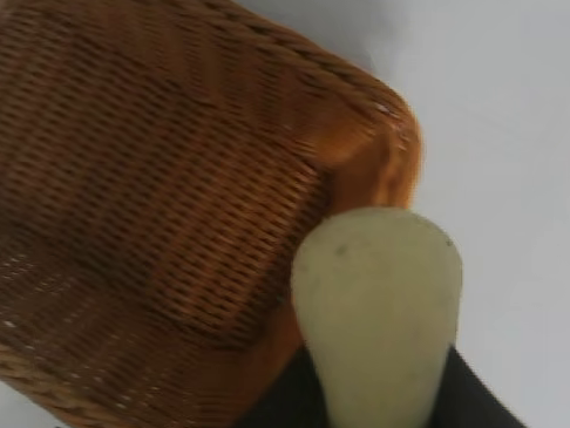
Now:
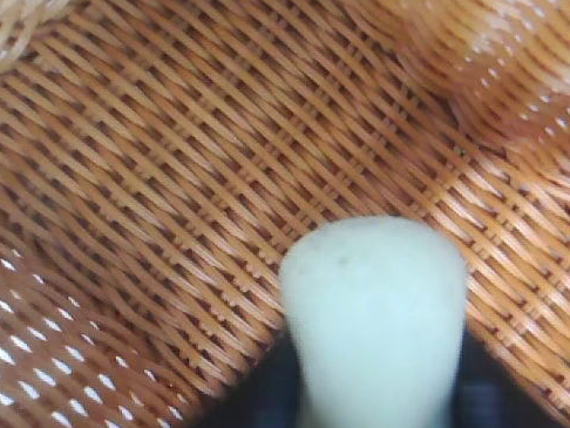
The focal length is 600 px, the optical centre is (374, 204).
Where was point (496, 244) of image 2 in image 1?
[218, 153]
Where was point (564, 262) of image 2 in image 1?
[254, 155]
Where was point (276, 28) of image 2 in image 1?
[89, 65]
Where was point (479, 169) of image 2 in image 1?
[204, 117]
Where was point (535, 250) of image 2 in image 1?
[238, 152]
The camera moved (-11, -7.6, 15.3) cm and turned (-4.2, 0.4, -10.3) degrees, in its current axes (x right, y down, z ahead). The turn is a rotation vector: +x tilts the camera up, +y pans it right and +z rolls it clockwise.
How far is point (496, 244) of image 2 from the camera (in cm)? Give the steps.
Match in image 1: (218, 153)
Lens distortion: small
With the camera's turn undone = (218, 153) rotated by (4.2, -0.4, 10.3) degrees = (228, 81)
Disparity in x = 228 − 496 = -268 px
Pixels from centre = 228 − 374 = -146 px
Depth = (focal length × move right − pixels from centre × move ahead) / disparity = (600 × (-11) − (-146) × 15.3) / (-268) = (-6600 − (-2233.8)) / (-268) = -4366.2 / (-268) = 16.3 cm
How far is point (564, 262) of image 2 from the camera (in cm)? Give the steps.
Match in image 1: (254, 155)
Lens distortion: small
With the camera's turn undone = (254, 155) rotated by (4.2, -0.4, 10.3) degrees = (263, 89)
Disparity in x = 263 − 564 = -301 px
Pixels from centre = 263 − 374 = -111 px
Depth = (focal length × move right − pixels from centre × move ahead) / disparity = (600 × (-11) − (-111) × 15.3) / (-301) = (-6600 − (-1698.3)) / (-301) = -4901.7 / (-301) = 16.3 cm
